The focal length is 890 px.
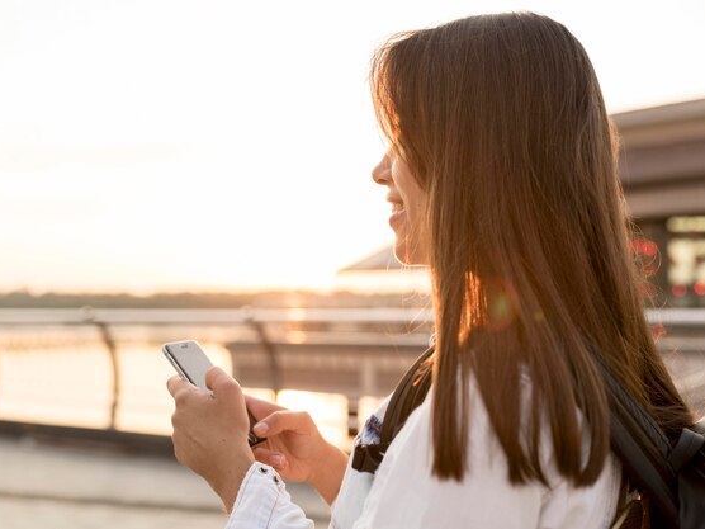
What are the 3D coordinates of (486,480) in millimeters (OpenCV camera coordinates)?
(182, 293, 1208)

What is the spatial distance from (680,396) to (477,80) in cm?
68

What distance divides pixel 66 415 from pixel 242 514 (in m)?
7.48

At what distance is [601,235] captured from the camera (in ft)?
4.67

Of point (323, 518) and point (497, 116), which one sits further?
point (323, 518)

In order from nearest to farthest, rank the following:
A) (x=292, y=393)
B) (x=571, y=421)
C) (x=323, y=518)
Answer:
(x=571, y=421)
(x=323, y=518)
(x=292, y=393)

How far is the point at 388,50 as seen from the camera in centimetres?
155

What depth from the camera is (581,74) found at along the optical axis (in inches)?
57.5

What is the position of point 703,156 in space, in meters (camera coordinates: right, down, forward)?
(7.75, -2.38, 19.54)

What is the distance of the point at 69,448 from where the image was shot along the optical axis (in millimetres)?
8194

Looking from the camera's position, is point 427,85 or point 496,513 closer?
point 496,513

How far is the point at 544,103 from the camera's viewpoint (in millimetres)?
1401

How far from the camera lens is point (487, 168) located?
53.2 inches

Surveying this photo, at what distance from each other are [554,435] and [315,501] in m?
4.95

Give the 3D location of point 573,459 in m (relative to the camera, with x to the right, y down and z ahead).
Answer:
(0.30, 0.27, 1.22)

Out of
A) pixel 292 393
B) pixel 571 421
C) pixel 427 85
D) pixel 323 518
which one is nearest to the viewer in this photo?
pixel 571 421

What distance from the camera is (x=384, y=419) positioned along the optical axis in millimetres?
1495

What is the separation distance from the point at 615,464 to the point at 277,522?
56 centimetres

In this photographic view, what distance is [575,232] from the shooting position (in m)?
1.37

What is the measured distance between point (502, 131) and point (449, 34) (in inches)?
8.8

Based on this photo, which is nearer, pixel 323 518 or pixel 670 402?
pixel 670 402

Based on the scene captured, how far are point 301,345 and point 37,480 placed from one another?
2.42 metres

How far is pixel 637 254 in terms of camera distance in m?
1.86
